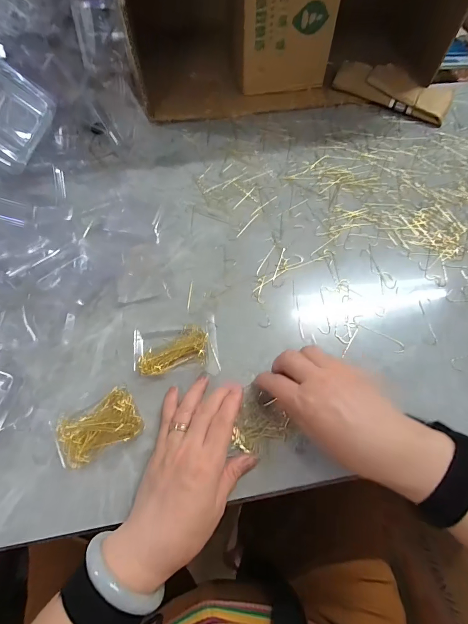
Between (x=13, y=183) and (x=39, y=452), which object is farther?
(x=13, y=183)

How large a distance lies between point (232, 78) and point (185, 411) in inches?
24.16

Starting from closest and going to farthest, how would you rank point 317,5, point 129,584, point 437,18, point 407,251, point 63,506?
point 129,584 → point 63,506 → point 407,251 → point 317,5 → point 437,18

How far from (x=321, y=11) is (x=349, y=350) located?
20.24 inches

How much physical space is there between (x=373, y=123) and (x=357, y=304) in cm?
37.1

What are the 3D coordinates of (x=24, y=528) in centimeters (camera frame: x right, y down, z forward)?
(-18.0, 18.6, 28.7)

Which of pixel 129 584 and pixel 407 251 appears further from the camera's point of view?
pixel 407 251

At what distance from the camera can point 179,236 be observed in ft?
1.448

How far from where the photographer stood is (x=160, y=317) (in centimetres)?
38.3

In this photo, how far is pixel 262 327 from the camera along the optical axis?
381 mm

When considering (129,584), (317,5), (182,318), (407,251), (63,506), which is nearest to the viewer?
(129,584)

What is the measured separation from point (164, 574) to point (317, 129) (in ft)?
2.064

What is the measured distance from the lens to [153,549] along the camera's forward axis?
0.802 feet

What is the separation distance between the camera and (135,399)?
337 mm

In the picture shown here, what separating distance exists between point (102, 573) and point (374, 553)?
0.505 metres

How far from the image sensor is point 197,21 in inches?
26.72

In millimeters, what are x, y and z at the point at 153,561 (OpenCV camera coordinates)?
(-58, 180, 241)

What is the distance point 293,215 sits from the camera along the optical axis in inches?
18.30

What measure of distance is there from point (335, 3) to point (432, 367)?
545 millimetres

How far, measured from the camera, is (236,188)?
48.6 centimetres

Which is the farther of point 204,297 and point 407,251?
point 407,251

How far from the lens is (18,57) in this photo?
0.474 meters

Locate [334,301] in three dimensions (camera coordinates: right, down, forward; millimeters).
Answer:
(121, -13, 401)
